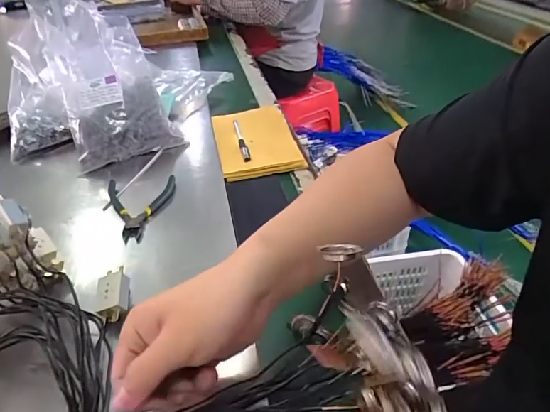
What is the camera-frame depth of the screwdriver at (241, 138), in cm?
70.2
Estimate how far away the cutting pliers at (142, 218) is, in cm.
54.0
